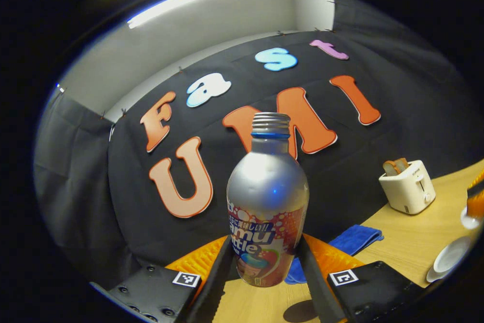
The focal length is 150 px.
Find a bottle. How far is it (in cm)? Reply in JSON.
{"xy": [266, 184], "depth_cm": 8.7}
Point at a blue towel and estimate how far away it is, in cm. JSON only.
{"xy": [358, 236], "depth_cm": 38.3}
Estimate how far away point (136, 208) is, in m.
0.501
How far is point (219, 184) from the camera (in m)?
0.507
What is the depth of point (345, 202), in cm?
49.1
